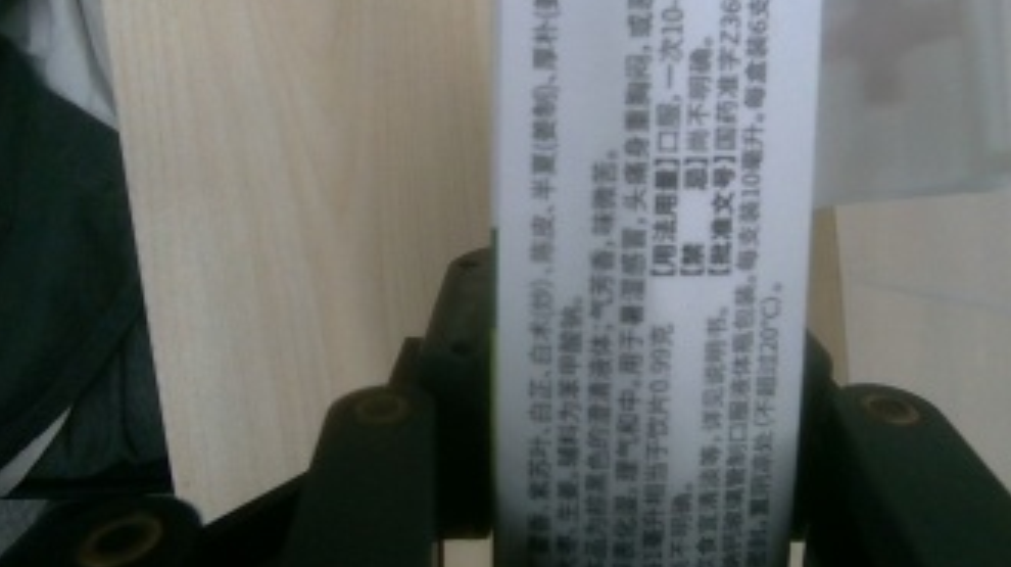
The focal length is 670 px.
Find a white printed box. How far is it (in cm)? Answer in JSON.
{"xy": [651, 194], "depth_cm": 6.1}
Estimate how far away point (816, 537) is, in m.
0.073
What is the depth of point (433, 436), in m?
0.069
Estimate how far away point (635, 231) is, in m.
0.062
